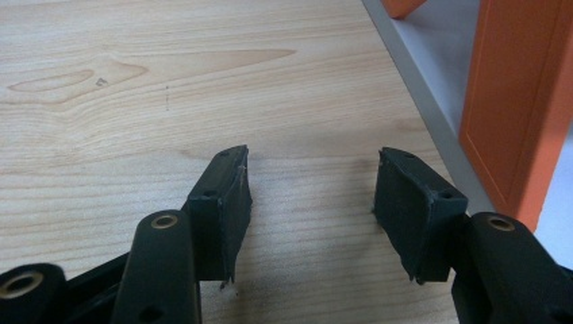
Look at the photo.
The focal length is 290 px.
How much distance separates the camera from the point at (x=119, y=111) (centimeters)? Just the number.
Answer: 12.9
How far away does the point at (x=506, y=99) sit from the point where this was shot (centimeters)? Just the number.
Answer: 8.5
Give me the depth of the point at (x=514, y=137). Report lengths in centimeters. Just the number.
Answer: 8.4
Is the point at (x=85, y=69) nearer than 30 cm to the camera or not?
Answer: yes
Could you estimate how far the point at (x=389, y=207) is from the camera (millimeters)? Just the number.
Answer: 86
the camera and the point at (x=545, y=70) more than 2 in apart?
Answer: yes
